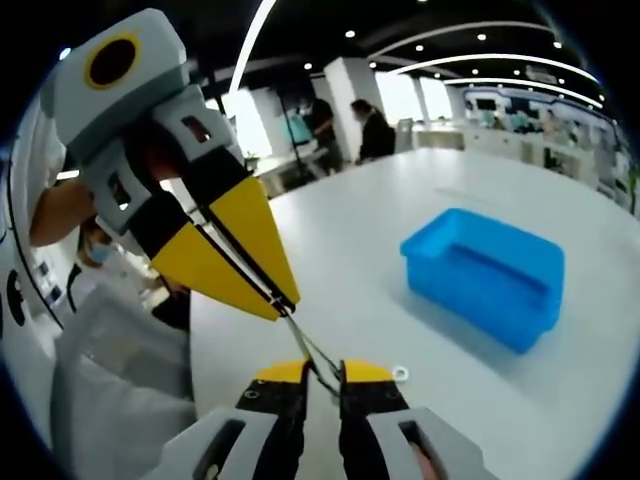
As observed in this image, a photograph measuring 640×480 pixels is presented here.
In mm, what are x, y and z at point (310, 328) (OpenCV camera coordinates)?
(-14, 81, 219)

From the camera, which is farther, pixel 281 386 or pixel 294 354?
pixel 294 354

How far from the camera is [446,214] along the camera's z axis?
0.784 feet

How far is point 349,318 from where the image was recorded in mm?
217

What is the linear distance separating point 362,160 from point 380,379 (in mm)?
1905

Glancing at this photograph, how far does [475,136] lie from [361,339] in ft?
8.371

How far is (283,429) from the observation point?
0.162ft

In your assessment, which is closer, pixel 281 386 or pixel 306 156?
pixel 281 386

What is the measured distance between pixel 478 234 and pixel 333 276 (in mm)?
203

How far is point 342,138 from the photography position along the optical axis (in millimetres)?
3346

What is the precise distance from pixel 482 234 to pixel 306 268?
0.829 feet

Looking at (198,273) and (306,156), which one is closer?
(198,273)

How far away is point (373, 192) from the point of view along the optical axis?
51.3cm

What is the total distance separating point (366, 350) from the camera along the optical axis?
17.9 centimetres

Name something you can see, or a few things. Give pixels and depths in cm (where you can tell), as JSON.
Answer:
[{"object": "single washer", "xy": [400, 373], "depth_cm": 14.9}, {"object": "tweezers", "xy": [308, 348]}]

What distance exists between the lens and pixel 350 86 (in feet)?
8.327

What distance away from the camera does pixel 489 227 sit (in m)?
0.198

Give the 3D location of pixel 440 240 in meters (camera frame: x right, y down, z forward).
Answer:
(0.150, -0.017, 0.242)
